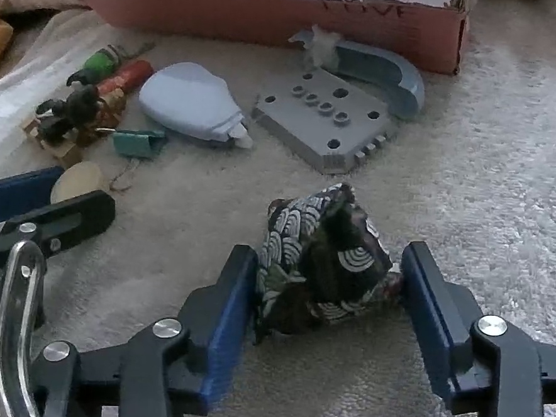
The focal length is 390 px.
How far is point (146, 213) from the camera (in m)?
0.150
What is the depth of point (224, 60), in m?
0.218
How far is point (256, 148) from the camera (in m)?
0.169
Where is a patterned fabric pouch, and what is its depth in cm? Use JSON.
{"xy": [324, 266], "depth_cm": 9.7}
